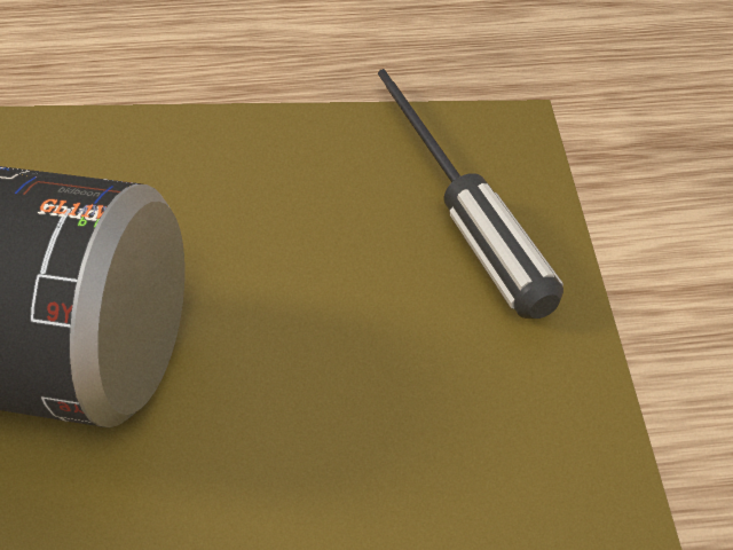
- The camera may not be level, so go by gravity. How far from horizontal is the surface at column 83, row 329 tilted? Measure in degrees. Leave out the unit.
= 63
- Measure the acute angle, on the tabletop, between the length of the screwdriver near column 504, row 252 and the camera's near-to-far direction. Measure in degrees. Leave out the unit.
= 21
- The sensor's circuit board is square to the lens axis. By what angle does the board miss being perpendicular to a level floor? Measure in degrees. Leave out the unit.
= 46
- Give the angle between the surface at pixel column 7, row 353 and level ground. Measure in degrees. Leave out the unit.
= 69
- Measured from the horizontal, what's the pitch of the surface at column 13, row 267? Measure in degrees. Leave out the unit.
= 31
